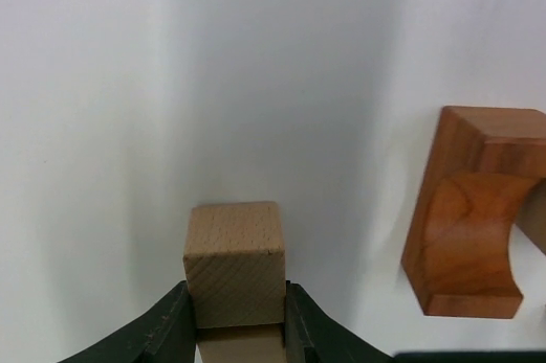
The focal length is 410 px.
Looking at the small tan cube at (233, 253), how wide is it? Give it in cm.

2.9

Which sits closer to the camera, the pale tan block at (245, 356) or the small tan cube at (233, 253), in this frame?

small tan cube

